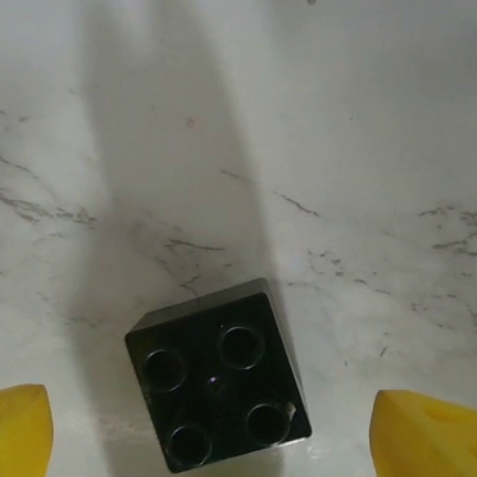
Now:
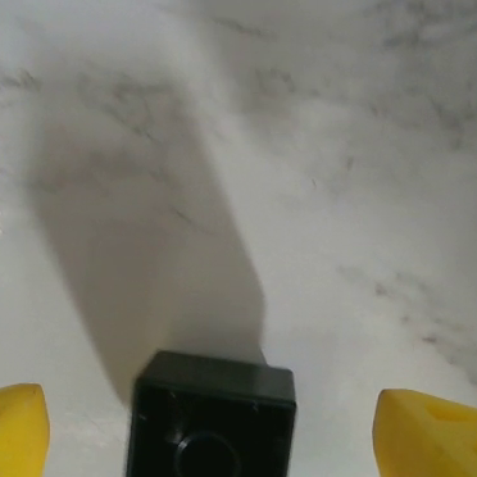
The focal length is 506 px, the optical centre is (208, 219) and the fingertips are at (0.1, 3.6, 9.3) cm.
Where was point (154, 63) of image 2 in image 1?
[211, 223]
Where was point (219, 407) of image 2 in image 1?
out of view
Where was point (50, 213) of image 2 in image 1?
[87, 347]
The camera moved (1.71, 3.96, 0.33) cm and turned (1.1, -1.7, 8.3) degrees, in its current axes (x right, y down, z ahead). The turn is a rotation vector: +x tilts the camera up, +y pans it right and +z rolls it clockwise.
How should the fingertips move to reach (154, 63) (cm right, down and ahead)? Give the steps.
Same point in image 1: (211, 223)
Lens distortion: small
With the camera's turn undone = (211, 223) rotated by (-1.1, 1.7, -8.3) degrees = (227, 231)
Disparity in y = 231 - 63 = 168 px
Pixels from centre = 231 - 219 = 12 px
Depth = (focal length * move down - pixels from centre * move ahead) / disparity = (506 * 3.96 - 12 * 0.33) / 168 = (2003.76 - 3.96) / 168 = 1999.8 / 168 = 11.9 cm
Right of the camera = (x - centre x) * depth / focal length = (154 - 208) * 11.9 / 506 = -1.3 cm
Down from the camera = (y - centre y) * depth / focal length = (63 - 219) * 11.9 / 506 = -3.7 cm
From the fingertips = (right, down, depth) - fingertips = (-1.3, -3.7, 11.9) - (0.1, 3.6, 9.3) = (-1.4, -7.3, 2.6) cm
If I closed now, would that point be between the fingertips? no
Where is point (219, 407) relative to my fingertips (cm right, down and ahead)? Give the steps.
Same point in image 1: out of view, so can't triangulate
Estimated depth: about 9.6 cm
Right of the camera = (x - centre x) * depth / focal length = (219 - 208) * 9.6 / 506 = 0.2 cm
Down from the camera = (y - centre y) * depth / focal length = (407 - 219) * 9.6 / 506 = 3.6 cm
From the fingertips = (right, down, depth) - fingertips = (0.2, 3.6, 9.6) - (0.1, 3.6, 9.3) = (0.1, 0.0, 0.3) cm
If I closed now, would that point be between the fingertips? yes
